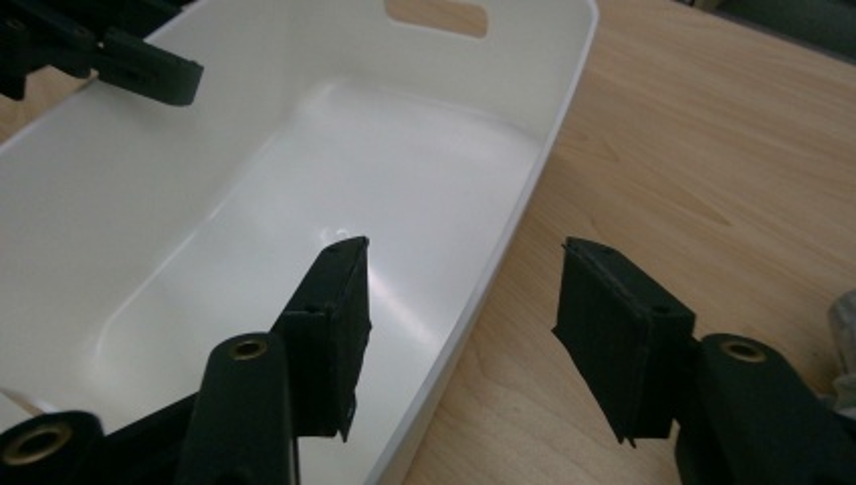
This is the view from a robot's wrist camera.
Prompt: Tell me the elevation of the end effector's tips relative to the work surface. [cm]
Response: The drop is 11.2 centimetres.

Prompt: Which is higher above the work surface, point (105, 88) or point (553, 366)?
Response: Point (105, 88) is higher.

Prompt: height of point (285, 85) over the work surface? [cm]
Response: Its height is 2.4 centimetres.

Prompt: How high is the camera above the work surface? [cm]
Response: It's 21.0 centimetres up.

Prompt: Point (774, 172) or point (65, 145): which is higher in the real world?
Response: Point (65, 145) is higher.

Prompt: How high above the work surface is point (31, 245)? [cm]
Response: Its height is 5.9 centimetres.

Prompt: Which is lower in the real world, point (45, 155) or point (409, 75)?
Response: Point (409, 75) is lower.

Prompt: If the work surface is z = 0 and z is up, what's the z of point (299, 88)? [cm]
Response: Its height is 1.6 centimetres.

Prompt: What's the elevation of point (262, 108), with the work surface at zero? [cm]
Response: Its height is 2.4 centimetres.

